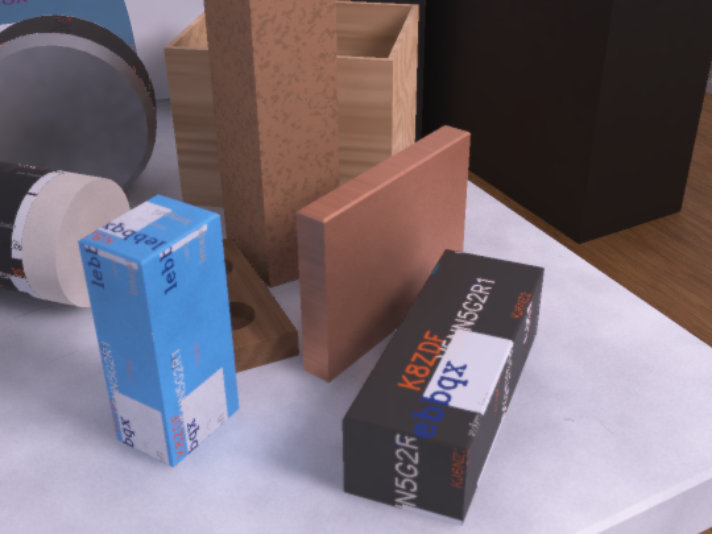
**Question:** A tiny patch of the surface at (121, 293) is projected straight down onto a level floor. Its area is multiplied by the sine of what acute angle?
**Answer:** 0°.

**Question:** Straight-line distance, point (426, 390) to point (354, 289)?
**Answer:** 5.7cm.

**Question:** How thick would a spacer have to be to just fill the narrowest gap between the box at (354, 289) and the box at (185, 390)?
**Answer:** 3.0cm.

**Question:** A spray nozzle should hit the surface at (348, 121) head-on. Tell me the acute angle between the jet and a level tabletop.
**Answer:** 0°.

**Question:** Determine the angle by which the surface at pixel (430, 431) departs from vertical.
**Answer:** 89°.

